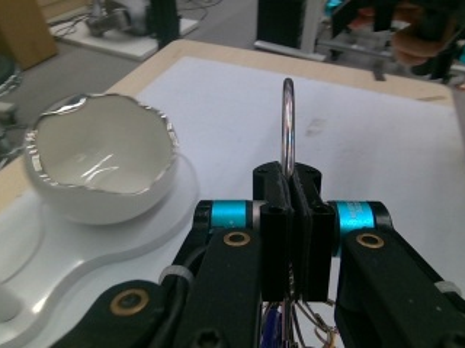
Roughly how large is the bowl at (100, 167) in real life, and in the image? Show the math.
Actual span ≈ 12.9 cm
Edge pixels: (100, 94), (100, 224)
Apparent span = 224 - 94 = 130 px
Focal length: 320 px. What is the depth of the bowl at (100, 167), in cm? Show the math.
Depth = focal length * actual span / apparent span = 320 * 12.9 / 130 = 31.8 cm
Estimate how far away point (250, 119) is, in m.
0.485
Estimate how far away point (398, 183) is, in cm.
40.4
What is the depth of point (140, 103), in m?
0.331
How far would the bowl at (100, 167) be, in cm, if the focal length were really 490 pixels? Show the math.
Depth = focal length * actual span / apparent span = 490 * 12.9 / 130 = 48.6 cm
